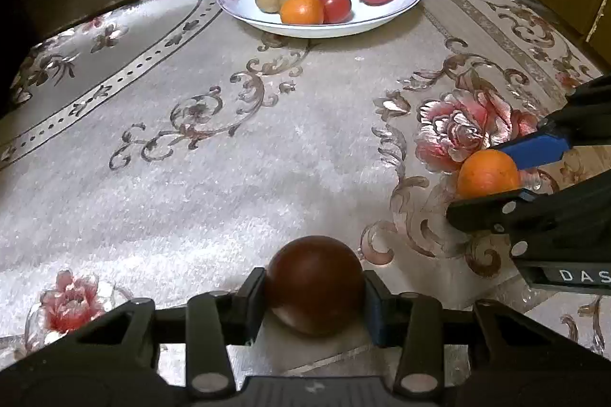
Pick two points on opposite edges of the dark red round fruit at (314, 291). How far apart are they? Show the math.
Physical size ≈ 4.1 cm
Endpoints: (314, 235), (314, 338)
Apparent size = 338 − 235 = 103 px
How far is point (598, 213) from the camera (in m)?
0.089
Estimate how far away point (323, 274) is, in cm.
12.5
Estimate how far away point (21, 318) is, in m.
0.147
